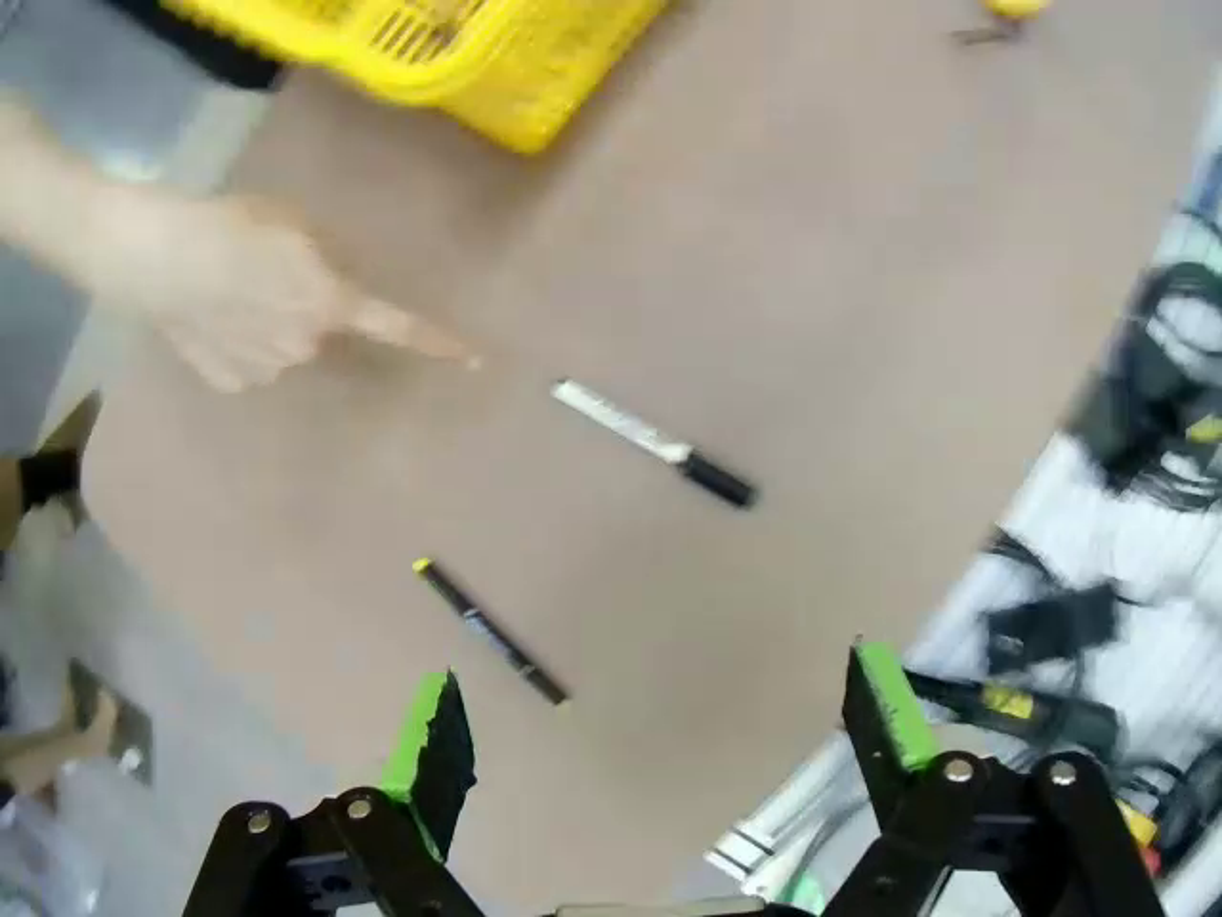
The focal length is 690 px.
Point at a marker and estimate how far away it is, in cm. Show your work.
Location: (569, 392)
Edges: (557, 382), (753, 500)
Apparent size = √((753 - 557)² + (500 - 382)²) = 229 px
True size ≈ 13.9 cm
Depth = focal length · true size / apparent size = 690 · 13.9 / 229 = 41.9 cm
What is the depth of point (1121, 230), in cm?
36.6
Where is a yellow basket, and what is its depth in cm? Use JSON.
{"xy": [527, 65], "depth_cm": 29.9}
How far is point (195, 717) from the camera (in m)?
1.499
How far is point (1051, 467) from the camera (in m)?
0.515
